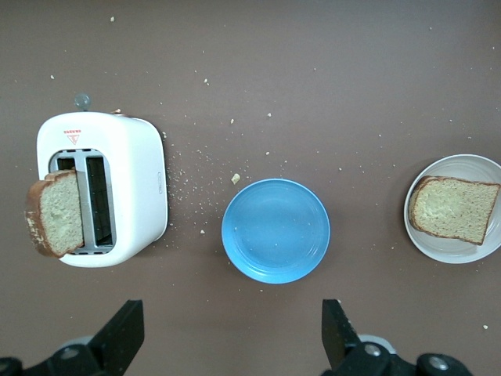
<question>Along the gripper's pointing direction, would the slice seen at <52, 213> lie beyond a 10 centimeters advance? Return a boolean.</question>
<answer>True</answer>
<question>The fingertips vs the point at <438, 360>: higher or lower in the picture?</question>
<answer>Higher</answer>
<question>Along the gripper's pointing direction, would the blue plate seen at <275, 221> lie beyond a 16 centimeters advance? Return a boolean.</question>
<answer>True</answer>
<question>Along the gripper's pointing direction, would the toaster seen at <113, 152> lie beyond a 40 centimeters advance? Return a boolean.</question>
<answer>False</answer>
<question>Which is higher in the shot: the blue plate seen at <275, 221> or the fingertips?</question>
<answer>The blue plate seen at <275, 221></answer>
